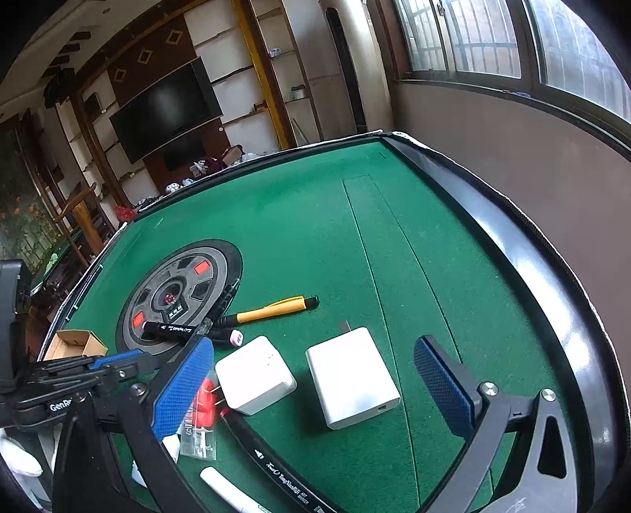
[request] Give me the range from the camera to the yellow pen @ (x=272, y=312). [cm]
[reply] roughly 21.8 centimeters
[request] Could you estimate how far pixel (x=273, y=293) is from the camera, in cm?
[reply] roughly 24.6 centimeters
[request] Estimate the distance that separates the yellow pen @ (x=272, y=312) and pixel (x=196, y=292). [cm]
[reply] roughly 12.3 centimeters
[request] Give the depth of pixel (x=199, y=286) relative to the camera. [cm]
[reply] roughly 28.5 centimeters
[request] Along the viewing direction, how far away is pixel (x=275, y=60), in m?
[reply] roughly 1.563 meters
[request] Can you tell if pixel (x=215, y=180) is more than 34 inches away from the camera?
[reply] no
